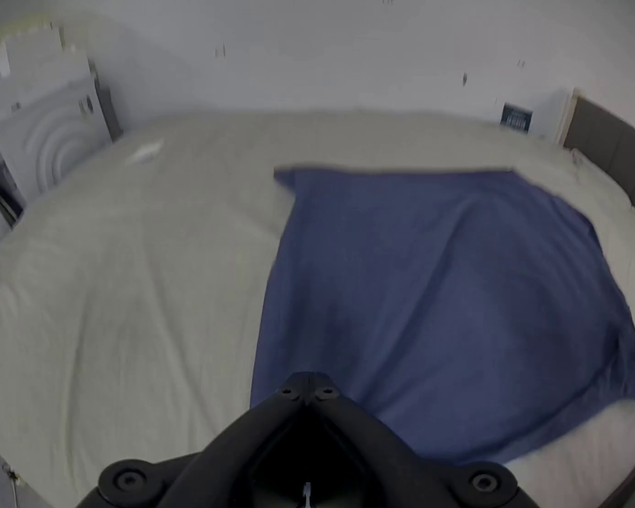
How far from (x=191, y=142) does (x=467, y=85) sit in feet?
3.455

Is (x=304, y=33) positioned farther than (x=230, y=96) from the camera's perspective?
No

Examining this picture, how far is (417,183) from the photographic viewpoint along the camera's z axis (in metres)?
0.428

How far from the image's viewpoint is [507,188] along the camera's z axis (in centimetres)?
40.9

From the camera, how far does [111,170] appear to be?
521mm

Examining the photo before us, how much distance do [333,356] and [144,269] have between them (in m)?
0.257

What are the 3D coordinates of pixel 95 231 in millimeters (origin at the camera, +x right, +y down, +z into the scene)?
(-390, -44, 344)

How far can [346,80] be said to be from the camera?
2.801ft

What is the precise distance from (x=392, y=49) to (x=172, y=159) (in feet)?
2.812

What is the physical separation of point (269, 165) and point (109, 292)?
1.159ft

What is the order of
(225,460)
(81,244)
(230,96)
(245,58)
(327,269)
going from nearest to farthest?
1. (225,460)
2. (327,269)
3. (81,244)
4. (245,58)
5. (230,96)

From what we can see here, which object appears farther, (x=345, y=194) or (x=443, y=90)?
(x=443, y=90)

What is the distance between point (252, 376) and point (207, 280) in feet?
0.417

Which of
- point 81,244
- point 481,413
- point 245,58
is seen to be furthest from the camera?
point 245,58

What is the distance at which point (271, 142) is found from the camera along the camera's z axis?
57.3cm

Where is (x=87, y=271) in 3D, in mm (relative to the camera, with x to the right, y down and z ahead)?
(-340, 23, 282)

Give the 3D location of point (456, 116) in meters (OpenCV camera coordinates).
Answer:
(0.569, -0.563, 0.869)

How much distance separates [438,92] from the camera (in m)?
0.847

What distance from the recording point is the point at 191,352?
0.712ft

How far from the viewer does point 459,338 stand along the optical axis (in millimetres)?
228

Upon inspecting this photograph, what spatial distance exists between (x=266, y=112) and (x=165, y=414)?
912mm

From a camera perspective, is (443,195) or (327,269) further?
(443,195)

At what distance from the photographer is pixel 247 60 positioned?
803 millimetres
